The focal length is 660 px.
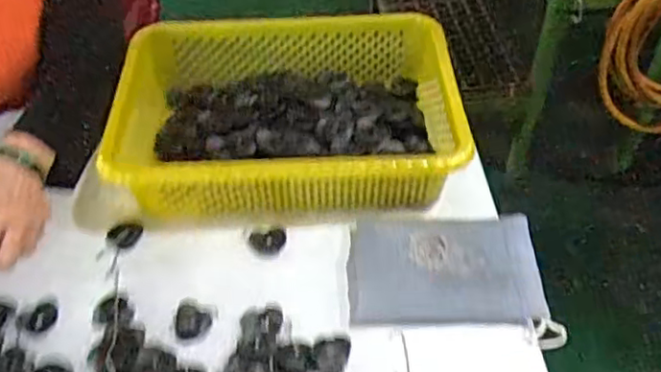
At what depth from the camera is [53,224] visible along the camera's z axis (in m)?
0.660

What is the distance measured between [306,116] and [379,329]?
263 mm

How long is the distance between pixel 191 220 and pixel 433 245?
0.237 m

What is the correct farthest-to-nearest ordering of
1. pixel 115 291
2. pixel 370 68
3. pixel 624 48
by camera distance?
pixel 624 48 → pixel 370 68 → pixel 115 291

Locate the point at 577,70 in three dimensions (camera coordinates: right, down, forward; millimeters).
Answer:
(509, -238, 1360)

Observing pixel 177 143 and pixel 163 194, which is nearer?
pixel 163 194

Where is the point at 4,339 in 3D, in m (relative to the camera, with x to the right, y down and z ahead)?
(-0.284, 0.134, 0.573)

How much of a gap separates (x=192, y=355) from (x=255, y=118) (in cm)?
28.9

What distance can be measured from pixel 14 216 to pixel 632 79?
117.7cm

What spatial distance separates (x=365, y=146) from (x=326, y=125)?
4.9 centimetres

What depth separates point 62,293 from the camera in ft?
1.981

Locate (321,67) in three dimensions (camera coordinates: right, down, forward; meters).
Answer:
(-0.010, -0.143, 0.795)

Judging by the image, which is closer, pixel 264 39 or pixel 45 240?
pixel 45 240

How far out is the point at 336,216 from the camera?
0.668 meters

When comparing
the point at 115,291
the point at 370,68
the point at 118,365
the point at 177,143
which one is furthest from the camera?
the point at 370,68

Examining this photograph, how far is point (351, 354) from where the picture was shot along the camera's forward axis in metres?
0.562

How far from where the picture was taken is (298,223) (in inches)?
26.20

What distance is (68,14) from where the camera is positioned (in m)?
0.803

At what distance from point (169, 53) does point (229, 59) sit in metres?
0.069

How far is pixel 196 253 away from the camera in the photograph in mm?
637

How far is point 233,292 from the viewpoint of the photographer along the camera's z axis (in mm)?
603

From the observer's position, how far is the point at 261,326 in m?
0.579
